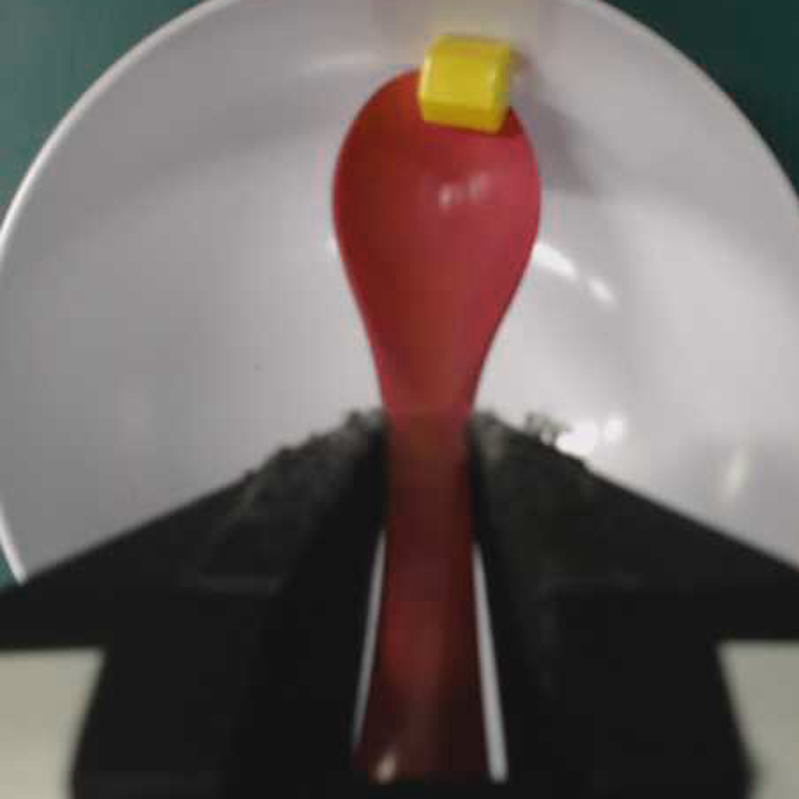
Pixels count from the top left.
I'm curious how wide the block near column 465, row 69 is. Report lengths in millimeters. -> 14 mm
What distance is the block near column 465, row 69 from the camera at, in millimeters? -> 190 mm
